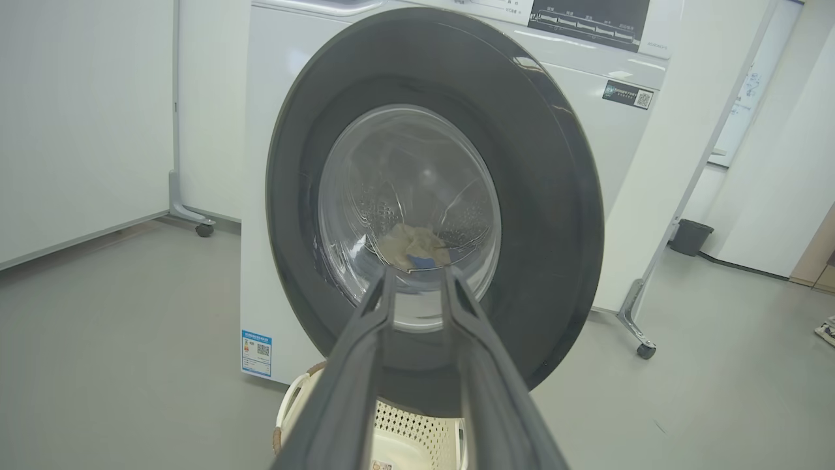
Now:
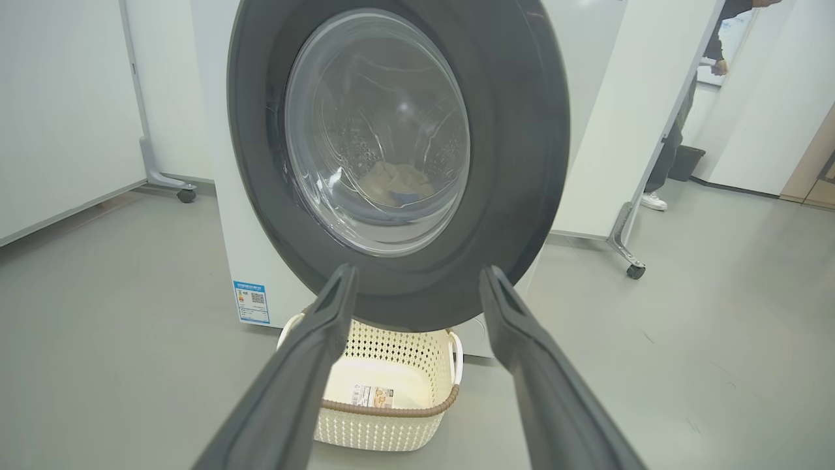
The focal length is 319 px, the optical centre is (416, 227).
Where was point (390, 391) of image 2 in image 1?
[388, 467]
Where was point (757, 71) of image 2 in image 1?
[764, 155]
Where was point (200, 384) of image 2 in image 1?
[193, 437]
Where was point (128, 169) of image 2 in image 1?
[152, 199]
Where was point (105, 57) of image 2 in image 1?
[152, 95]
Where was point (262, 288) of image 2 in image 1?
[269, 341]
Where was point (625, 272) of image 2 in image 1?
[635, 351]
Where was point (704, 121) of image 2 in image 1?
[712, 200]
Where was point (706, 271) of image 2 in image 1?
[718, 356]
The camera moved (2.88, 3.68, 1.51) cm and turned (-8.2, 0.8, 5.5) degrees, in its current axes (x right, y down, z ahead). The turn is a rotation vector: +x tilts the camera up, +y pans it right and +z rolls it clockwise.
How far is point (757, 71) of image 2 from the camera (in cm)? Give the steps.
Same point in image 1: (764, 155)
Lens distortion: too large to triangulate
Estimated depth ≈ 245.3 cm
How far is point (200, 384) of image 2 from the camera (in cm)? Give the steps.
Same point in image 1: (193, 437)
Lens distortion: too large to triangulate
Estimated depth ≈ 55.6 cm
